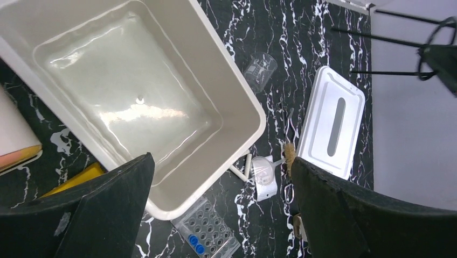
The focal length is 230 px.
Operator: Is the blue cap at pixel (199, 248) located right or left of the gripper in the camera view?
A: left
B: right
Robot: A
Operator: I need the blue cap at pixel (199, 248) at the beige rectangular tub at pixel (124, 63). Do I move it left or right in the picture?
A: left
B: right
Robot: A
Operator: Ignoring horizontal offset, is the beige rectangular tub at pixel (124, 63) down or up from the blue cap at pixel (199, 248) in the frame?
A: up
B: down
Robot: A
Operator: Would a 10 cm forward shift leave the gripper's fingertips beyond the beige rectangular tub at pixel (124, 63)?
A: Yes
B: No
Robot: B
